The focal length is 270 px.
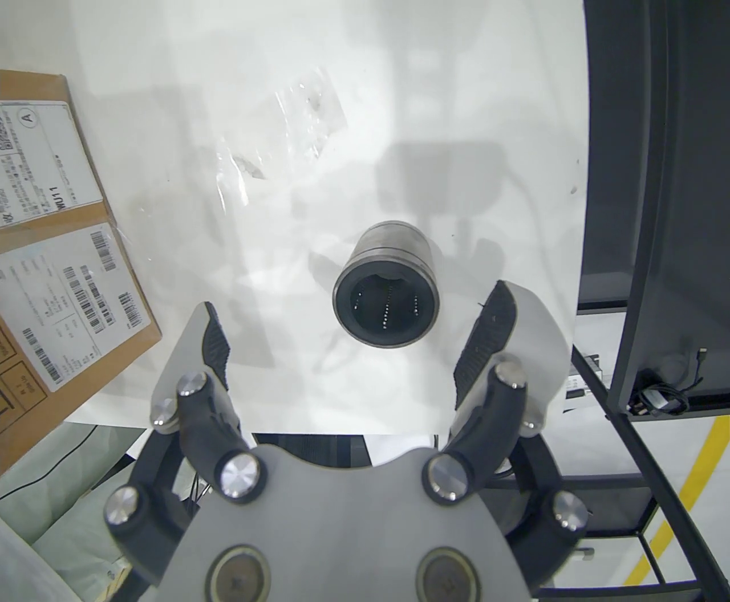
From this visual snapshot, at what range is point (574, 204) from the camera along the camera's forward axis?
0.497 feet

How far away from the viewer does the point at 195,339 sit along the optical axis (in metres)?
0.097

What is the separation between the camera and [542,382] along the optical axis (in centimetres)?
7.9

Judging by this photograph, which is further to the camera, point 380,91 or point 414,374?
point 414,374

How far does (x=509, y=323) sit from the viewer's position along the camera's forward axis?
8.7 cm

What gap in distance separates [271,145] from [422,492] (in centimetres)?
19.3

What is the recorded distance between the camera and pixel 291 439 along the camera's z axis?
26.78 inches

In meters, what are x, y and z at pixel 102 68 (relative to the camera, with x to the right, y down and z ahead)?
(-0.174, -0.155, 0.172)

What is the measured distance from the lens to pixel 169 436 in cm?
7.8

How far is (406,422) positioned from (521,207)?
0.212 metres

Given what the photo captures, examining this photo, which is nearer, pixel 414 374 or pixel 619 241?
pixel 414 374

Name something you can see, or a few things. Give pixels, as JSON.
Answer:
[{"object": "dark metal cylinder", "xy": [386, 291]}]

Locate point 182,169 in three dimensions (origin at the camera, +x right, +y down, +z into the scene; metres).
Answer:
(-0.123, -0.088, 0.194)

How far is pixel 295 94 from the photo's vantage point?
0.158m

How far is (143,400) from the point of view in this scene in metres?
0.346

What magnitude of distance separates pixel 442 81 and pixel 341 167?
0.073 m

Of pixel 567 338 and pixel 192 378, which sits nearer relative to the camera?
pixel 192 378

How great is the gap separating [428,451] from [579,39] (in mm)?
197
